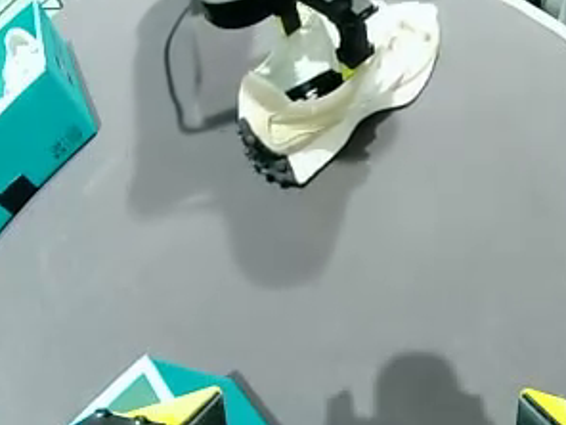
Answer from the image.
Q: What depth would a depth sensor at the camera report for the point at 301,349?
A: Approximately 0.341m.
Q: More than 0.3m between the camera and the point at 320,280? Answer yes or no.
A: Yes.
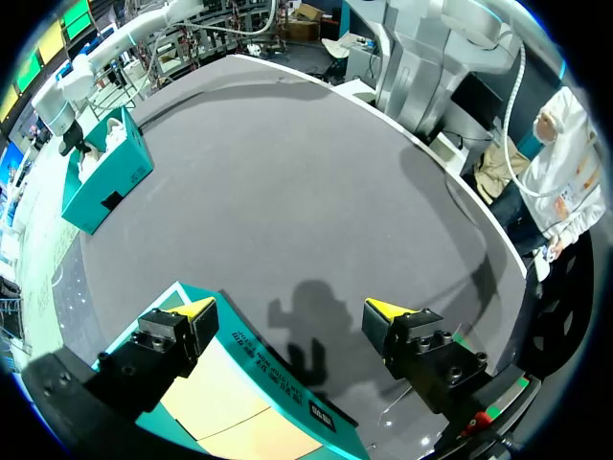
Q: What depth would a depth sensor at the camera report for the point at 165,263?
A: Approximately 0.347m.
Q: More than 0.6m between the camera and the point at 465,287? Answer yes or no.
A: No.
